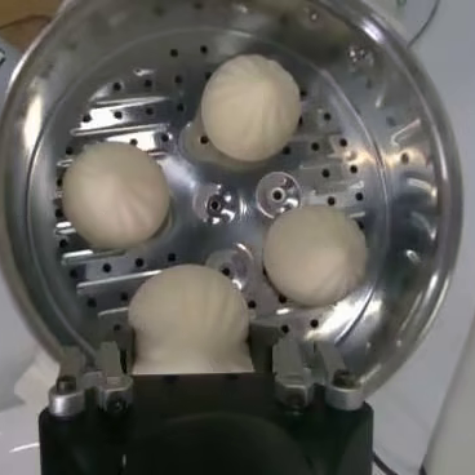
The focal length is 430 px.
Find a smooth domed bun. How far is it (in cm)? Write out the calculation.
Position in the image: (115, 185)
Opposite edges: (63, 194), (168, 194)
Size in pixels = 168 - 63 = 105 px
Real size ~ 7.0 cm
Depth = focal length * real size / size in pixels = 430 * 7.0 / 105 = 28.7 cm
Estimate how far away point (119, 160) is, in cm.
28.0
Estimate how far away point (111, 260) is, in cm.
31.8
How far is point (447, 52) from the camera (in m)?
0.527
